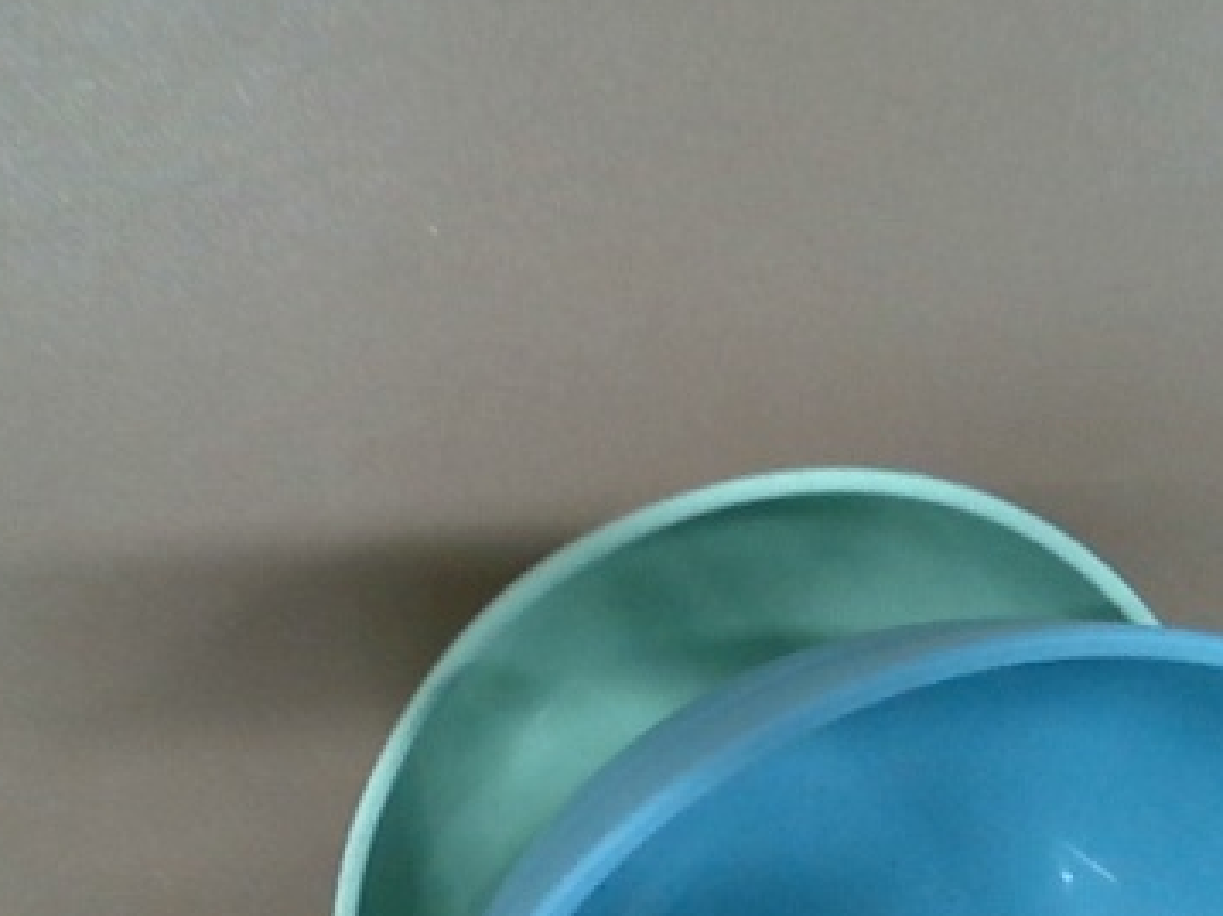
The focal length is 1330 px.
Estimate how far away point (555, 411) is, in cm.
22.0
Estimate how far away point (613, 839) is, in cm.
12.9
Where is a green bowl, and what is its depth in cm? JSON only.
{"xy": [743, 572], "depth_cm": 20.1}
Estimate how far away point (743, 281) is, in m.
0.219
